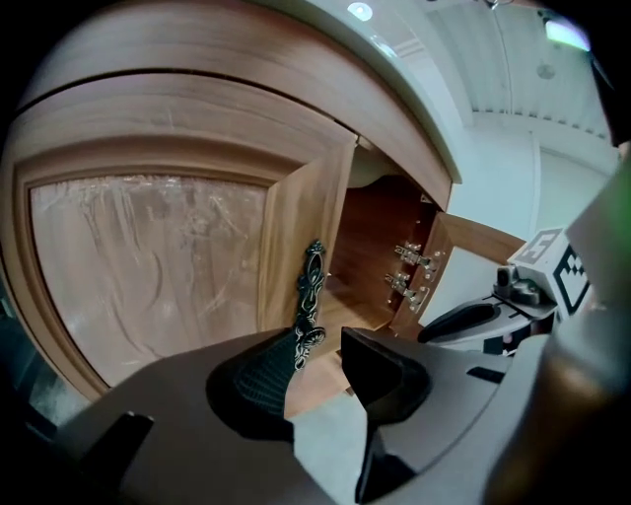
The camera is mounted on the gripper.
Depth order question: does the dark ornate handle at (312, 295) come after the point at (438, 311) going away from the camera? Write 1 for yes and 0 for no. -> 0
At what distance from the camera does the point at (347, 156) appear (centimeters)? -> About 8.8 centimeters.
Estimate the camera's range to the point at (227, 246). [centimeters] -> Estimated at 7.6 centimeters.
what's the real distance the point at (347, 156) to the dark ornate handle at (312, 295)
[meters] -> Roughly 0.100 meters in a straight line.
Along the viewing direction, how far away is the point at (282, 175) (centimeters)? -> I'd say 7.4 centimeters.
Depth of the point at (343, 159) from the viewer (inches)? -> The depth is 3.4 inches.
